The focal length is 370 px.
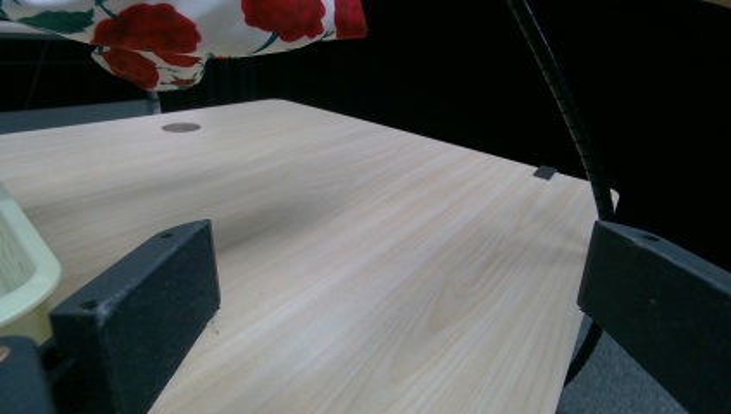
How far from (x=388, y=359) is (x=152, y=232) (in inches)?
8.01

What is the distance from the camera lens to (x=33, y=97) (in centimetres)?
192.6

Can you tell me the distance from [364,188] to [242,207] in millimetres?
125

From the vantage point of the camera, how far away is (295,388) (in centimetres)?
17.3

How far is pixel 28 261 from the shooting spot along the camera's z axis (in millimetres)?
115

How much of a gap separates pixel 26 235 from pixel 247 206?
21.1cm

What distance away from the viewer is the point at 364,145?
20.36 inches

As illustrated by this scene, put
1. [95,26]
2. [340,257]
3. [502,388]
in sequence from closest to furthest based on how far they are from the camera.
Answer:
[95,26] → [502,388] → [340,257]

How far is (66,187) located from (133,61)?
16.4 centimetres

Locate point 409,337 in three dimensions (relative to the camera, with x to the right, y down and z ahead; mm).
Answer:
(26, 73, 208)

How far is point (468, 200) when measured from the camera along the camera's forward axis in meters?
0.38

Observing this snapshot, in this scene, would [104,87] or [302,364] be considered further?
[104,87]

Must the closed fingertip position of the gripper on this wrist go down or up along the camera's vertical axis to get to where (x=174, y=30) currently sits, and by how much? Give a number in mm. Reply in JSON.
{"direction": "up", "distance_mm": 79}

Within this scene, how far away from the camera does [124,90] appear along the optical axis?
218.4 centimetres

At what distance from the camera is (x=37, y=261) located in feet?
0.36

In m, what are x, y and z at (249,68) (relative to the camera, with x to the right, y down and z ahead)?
(-0.587, -0.708, 1.906)

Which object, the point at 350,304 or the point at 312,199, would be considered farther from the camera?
the point at 312,199

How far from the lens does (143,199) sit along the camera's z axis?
32.7 centimetres

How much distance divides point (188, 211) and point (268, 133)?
0.25 meters

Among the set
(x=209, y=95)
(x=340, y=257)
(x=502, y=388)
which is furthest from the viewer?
(x=209, y=95)

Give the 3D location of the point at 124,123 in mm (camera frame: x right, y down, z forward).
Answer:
(-334, -116, 518)

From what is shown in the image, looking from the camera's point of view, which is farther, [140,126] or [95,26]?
[140,126]

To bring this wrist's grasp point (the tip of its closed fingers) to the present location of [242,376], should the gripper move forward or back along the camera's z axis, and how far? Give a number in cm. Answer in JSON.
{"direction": "forward", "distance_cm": 6.4}

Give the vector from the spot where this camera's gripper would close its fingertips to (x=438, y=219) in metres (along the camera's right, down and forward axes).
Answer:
(0.057, 0.006, 0.226)

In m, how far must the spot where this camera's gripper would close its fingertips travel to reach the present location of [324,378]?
0.11

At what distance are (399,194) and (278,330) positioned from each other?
0.21 m

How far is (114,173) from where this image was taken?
369mm
